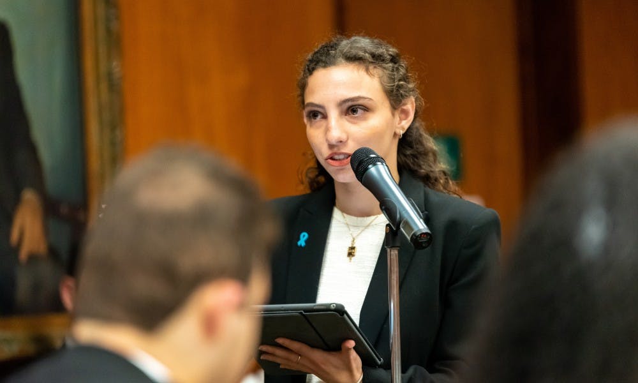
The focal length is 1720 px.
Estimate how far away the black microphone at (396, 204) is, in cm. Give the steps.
Opposite edges: (356, 149), (426, 247)
Physical size across the line of sight ≈ 32.9 cm
Size in the image = √((426 - 356)² + (247 - 149)²) = 120 px
Depth = focal length · physical size / size in the image = 1720 · 32.9 / 120 = 471.6 cm
